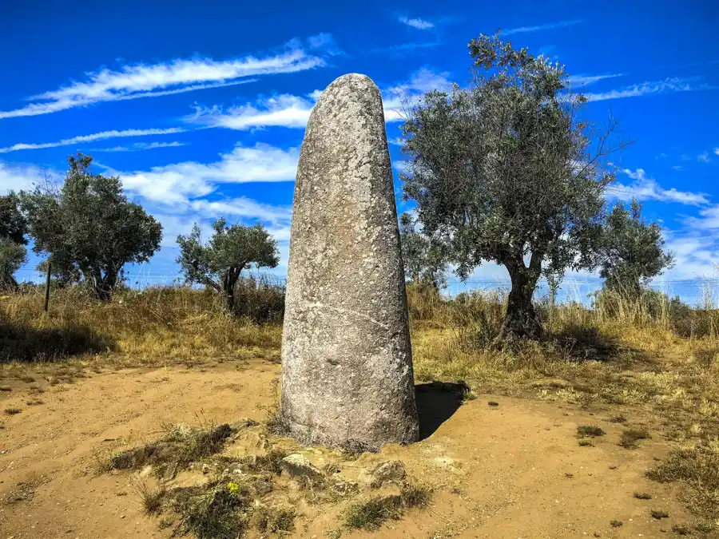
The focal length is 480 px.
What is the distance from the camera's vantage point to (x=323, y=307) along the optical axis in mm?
4816

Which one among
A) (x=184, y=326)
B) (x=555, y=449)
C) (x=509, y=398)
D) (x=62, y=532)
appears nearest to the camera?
(x=62, y=532)

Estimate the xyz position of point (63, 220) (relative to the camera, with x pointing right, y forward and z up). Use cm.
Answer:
(-984, 1586, 162)

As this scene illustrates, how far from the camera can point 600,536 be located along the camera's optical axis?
3410mm

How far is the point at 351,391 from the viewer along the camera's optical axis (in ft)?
15.4

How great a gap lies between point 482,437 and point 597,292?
12.4 metres

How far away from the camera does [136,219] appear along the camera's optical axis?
17125 millimetres

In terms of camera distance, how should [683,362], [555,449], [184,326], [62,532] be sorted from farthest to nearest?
[184,326]
[683,362]
[555,449]
[62,532]

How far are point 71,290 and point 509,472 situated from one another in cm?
1351

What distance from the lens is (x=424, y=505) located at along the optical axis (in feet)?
12.6

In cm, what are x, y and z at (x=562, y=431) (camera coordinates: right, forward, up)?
(222, 521, -177)

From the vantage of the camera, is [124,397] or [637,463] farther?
[124,397]

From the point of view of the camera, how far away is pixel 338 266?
480 centimetres

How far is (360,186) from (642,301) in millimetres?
12556

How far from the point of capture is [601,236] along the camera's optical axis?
9.24m

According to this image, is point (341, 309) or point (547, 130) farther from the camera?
point (547, 130)

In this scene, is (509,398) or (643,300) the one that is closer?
(509,398)

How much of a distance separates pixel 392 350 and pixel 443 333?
8.08m

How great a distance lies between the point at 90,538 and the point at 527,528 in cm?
335

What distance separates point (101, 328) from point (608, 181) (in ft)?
38.0

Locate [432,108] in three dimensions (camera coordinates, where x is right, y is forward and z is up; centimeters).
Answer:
(162, 1057, 358)

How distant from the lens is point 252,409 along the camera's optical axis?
20.9 feet

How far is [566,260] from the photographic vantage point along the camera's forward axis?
9.26 metres
